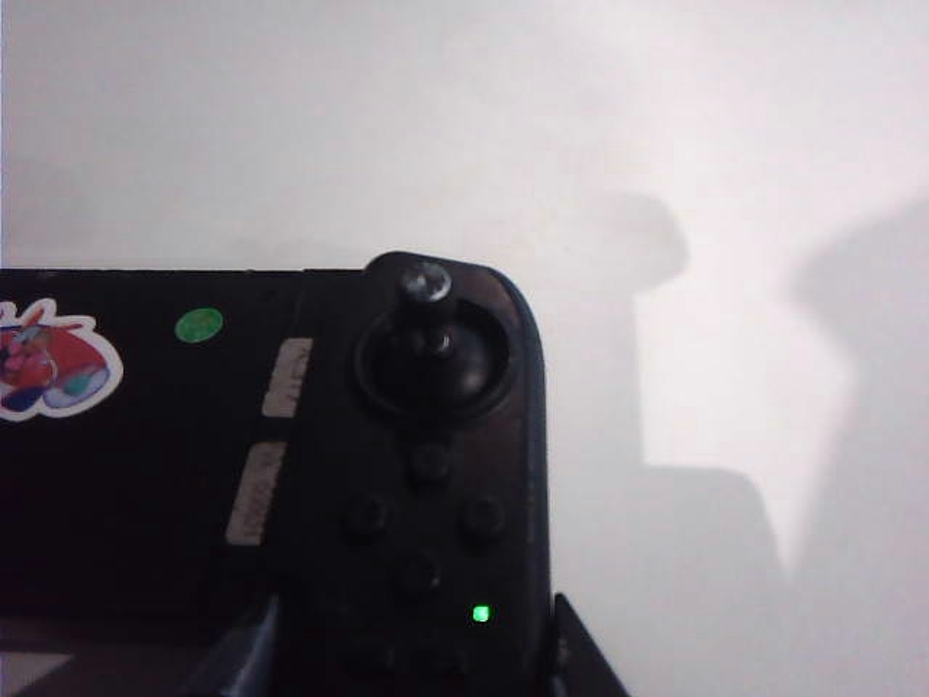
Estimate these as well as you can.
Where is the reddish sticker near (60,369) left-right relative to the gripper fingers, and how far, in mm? Left 78 mm.
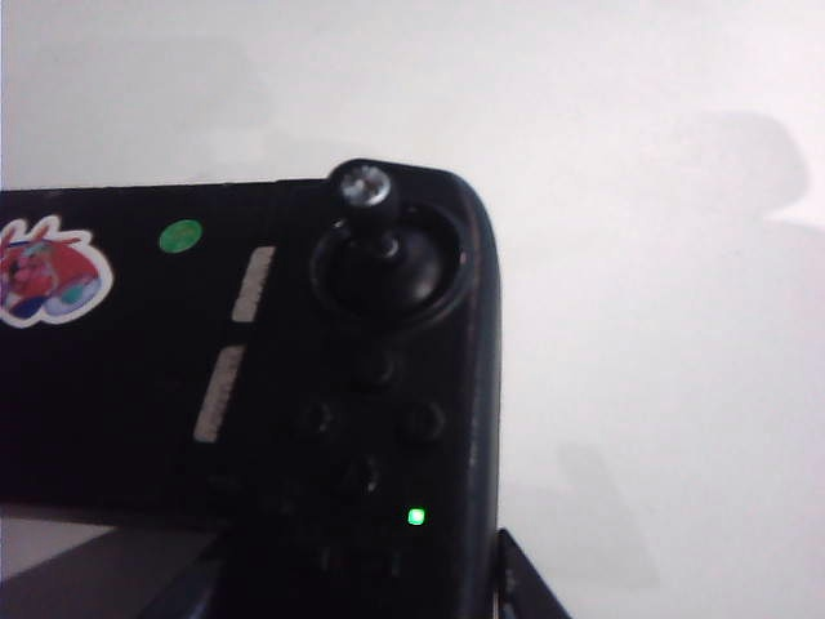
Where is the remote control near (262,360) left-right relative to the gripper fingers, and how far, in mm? Left 22 mm.
